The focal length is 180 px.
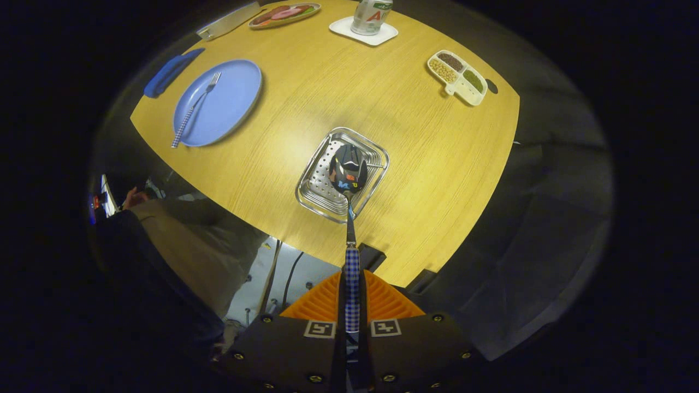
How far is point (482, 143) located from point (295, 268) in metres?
1.171

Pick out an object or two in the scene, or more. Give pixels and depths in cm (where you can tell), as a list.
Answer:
- blue plate (229, 109): 21.4 cm
- wire cutlery holder (314, 188)
- spoon (349, 218)
- fork (211, 87)
- white coaster (387, 33)
- divided white snack tray (457, 76)

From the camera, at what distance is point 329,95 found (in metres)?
0.246

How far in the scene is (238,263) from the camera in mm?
356

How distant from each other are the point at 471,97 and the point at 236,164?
0.482 meters

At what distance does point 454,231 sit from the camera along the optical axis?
1.101ft

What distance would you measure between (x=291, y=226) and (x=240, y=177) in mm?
132

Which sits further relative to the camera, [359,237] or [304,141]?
[359,237]

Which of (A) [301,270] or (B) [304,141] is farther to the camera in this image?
(A) [301,270]

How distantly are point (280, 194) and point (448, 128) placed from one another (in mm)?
335

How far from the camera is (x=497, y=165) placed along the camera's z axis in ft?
1.024

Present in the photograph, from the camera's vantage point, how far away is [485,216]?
35.6 cm

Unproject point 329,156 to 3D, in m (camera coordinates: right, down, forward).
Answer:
(-0.036, -0.080, 0.256)

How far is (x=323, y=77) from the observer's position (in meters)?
0.234

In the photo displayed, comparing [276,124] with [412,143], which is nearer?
[276,124]

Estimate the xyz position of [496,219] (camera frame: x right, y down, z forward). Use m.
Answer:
(0.373, 0.048, 0.361)

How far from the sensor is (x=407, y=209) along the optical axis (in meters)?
0.307

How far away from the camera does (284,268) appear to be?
1.020 meters
